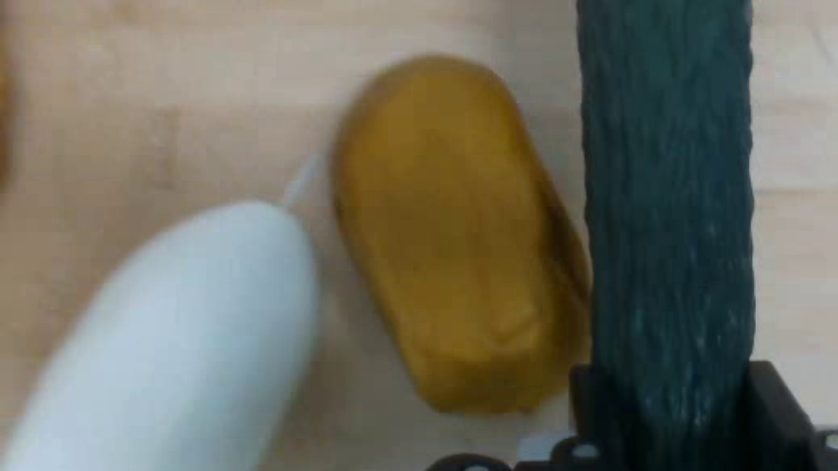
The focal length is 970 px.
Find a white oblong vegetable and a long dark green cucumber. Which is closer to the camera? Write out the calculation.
White oblong vegetable: pixel (155, 431), depth ≈ 22.3 cm
Long dark green cucumber: pixel (669, 212), depth ≈ 17.9 cm
Compare the depths: 17.9 < 22.3
Closer to the camera: long dark green cucumber
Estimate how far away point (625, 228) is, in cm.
18.3
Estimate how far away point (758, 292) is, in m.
0.278
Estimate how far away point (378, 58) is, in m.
0.284
